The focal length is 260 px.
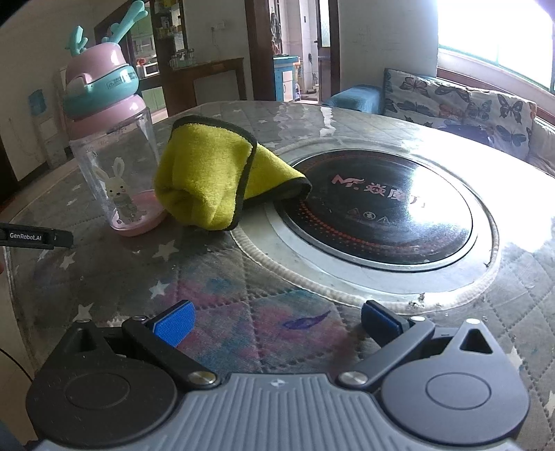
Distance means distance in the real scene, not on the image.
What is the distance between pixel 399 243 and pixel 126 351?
228 mm

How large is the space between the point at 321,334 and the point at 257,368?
0.047 meters

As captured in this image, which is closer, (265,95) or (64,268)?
(64,268)

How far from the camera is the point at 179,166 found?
19.4 cm

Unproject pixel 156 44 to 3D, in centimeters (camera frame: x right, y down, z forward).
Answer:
(-164.7, -270.1, 250.7)

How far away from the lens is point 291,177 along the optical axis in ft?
0.849

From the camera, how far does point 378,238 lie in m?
0.231

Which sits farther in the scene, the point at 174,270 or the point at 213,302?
the point at 174,270

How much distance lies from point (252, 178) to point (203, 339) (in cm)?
16.1

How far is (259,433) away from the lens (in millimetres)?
40

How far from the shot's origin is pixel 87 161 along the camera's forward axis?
0.178 meters

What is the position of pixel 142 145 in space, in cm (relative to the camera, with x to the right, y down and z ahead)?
(-12.3, -8.7, 20.3)

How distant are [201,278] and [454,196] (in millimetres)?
319

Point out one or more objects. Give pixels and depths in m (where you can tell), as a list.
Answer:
- sofa (486, 108)
- folded yellow cloth (208, 177): 0.192 m
- clear plastic bottle (118, 167)
- round black induction hob (378, 205): 0.271 m

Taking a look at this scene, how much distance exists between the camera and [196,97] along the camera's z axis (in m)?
2.681

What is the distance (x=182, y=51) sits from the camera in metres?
2.168

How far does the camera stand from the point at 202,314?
17.8 centimetres

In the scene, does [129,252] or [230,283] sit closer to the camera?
[230,283]
